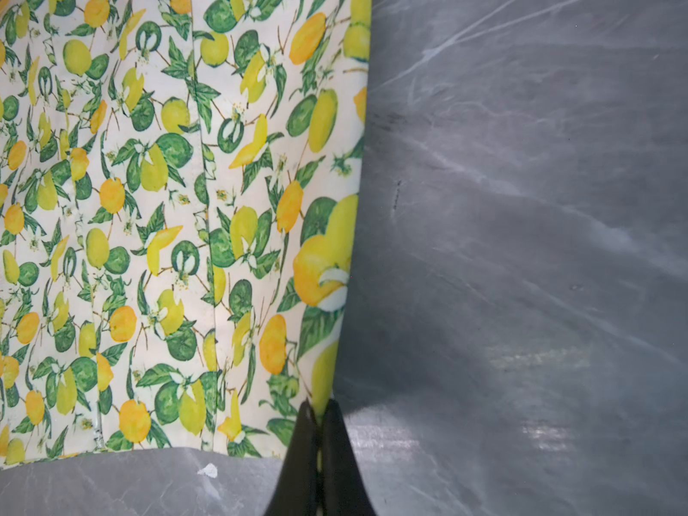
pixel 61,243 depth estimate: 19 cm
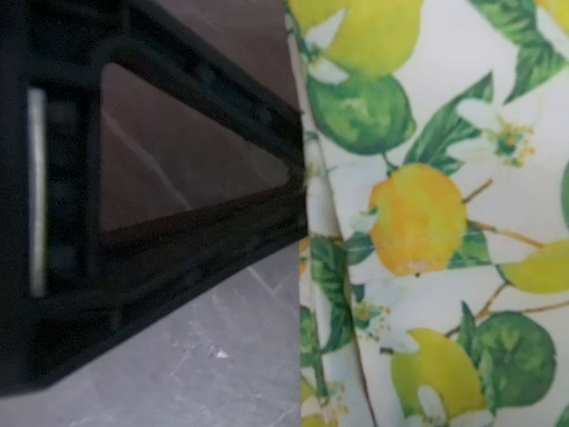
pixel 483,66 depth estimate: 10 cm
